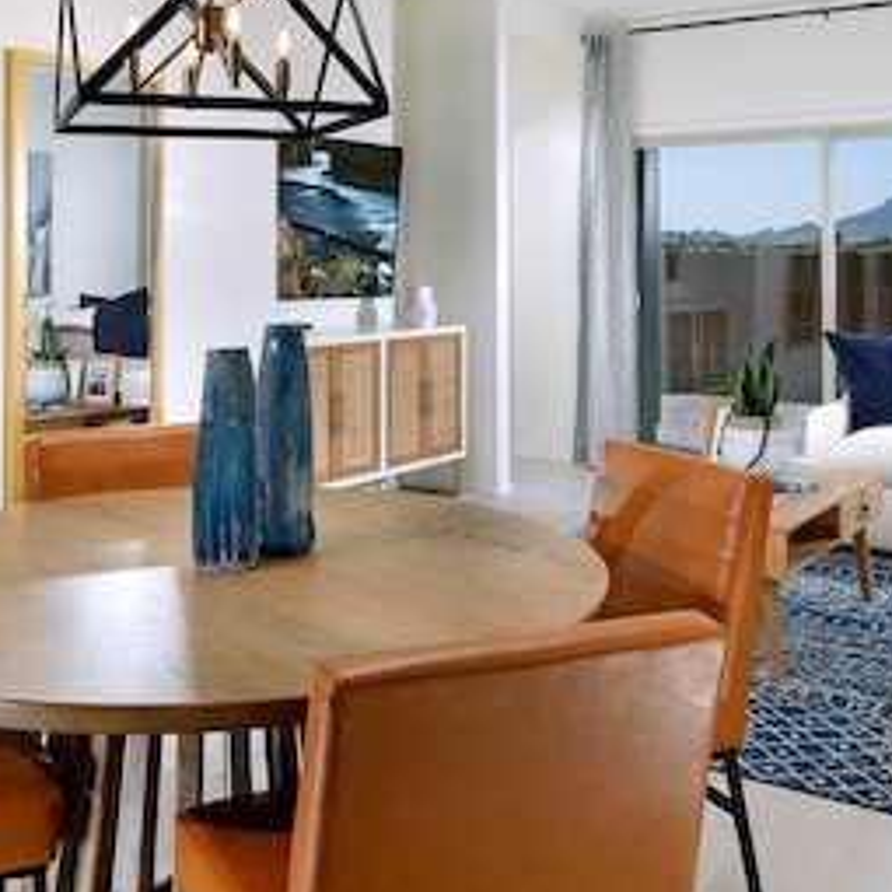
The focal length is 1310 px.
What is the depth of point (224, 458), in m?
1.979
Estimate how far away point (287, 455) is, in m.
2.047
